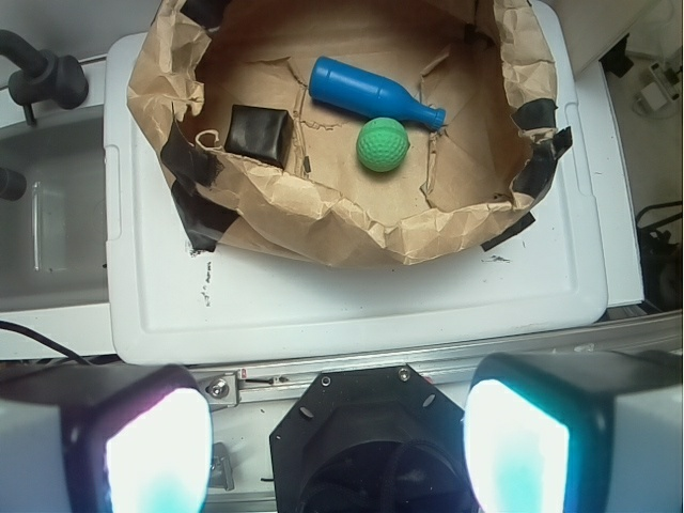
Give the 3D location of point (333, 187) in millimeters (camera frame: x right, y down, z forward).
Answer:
(7, -61, 292)

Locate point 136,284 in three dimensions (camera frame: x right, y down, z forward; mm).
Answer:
(-157, 19, 289)

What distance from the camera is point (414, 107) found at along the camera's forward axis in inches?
11.04

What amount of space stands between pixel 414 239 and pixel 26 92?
359 millimetres

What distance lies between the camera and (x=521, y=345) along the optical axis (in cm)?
28.0

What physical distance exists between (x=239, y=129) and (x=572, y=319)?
309mm

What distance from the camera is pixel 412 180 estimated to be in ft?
0.955

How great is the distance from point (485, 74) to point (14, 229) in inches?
17.74

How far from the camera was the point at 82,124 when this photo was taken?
1.029 feet

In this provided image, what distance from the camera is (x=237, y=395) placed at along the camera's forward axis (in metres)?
0.279

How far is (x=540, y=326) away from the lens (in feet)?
0.927

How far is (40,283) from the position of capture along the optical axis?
1.000 feet

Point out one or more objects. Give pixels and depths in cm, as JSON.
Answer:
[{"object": "bottle", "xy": [370, 93], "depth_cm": 27.2}, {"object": "white lid", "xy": [320, 310], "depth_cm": 28.6}, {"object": "ball", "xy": [383, 144], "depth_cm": 26.1}]

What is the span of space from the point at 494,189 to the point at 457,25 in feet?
0.475

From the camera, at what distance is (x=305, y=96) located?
29.6cm
